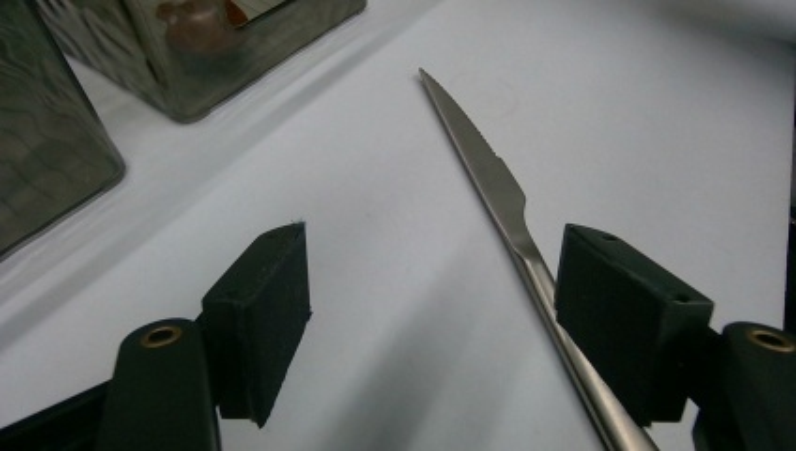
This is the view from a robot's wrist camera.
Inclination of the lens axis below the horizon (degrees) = 56
